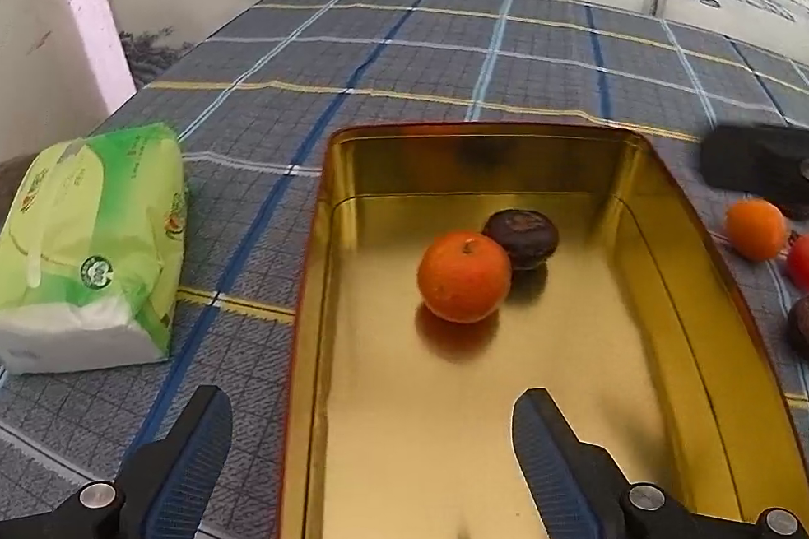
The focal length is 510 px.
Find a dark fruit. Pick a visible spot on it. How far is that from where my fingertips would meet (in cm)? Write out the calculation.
Where the fingertips would meet: at (368, 393), depth: about 13.1 cm
Dark fruit: at (525, 233), depth: about 23.3 cm
Forward = object depth - fingertip depth = 23.3 - 13.1 = 10.2 cm
Right of the fingertips: about 7.4 cm
Down from the fingertips: about -4.8 cm
Total distance = sqrt(forward^2 + right^2 + down^2) = sqrt(10.2^2 + 7.4^2 + (-4.8)^2) = 13.5 cm
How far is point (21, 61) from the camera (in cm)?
73.0
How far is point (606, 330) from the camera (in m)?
0.220
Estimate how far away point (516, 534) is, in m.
0.160
